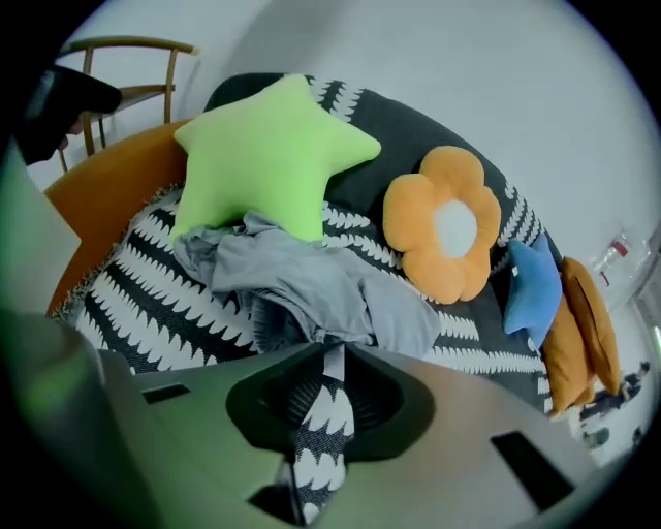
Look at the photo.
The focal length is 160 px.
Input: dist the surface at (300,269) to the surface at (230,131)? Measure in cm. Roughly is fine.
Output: 22 cm.
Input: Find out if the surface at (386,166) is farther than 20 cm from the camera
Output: Yes.
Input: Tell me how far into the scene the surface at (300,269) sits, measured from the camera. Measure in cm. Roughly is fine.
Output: 16 cm.
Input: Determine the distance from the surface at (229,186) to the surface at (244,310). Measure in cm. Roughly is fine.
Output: 17 cm.
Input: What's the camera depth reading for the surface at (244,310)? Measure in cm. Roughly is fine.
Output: 17 cm.
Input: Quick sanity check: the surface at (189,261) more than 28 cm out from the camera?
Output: No.
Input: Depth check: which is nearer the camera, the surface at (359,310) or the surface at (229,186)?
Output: The surface at (359,310).
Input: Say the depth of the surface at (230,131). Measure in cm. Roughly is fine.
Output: 16 cm.
